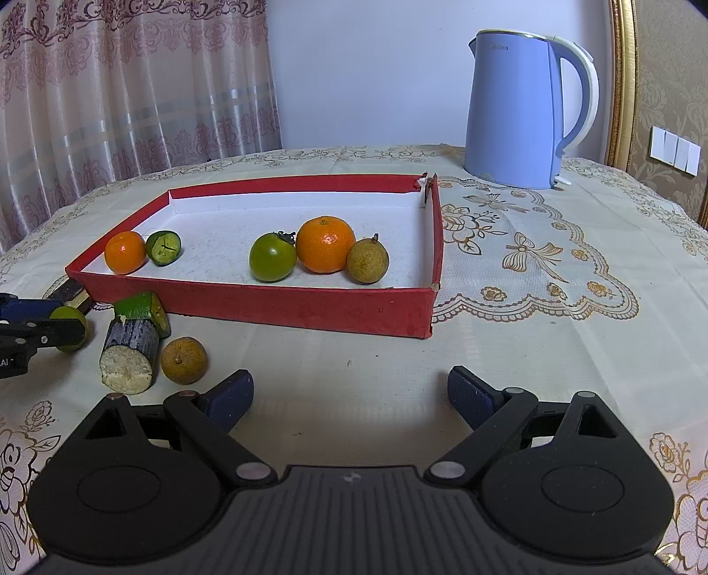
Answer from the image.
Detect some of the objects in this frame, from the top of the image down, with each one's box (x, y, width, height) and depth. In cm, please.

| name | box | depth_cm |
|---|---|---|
| blue electric kettle | [464, 30, 135, 159] | 36.1 |
| red and white box | [66, 174, 377, 164] | 31.5 |
| orange fruit | [296, 216, 60, 57] | 21.5 |
| orange fruit | [104, 231, 42, 44] | 24.0 |
| green tomato | [249, 232, 48, 50] | 21.2 |
| brown round fruit | [346, 234, 43, 50] | 20.7 |
| green cucumber piece | [114, 291, 57, 47] | 17.2 |
| brown round fruit | [161, 337, 46, 48] | 14.9 |

